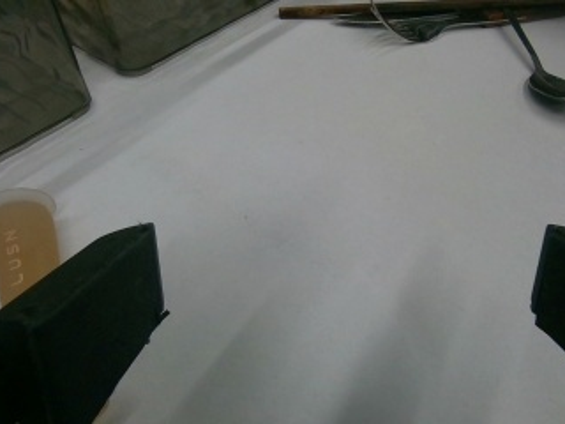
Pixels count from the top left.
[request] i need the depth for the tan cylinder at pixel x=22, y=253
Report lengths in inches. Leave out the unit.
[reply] 4.9
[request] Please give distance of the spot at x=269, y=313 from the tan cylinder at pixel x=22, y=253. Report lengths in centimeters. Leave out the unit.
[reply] 7.9
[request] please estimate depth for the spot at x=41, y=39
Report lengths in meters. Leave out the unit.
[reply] 0.154
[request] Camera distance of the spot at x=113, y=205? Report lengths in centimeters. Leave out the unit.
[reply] 15.5
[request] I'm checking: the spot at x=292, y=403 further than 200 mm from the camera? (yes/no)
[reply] no
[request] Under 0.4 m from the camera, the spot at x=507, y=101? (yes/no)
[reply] yes
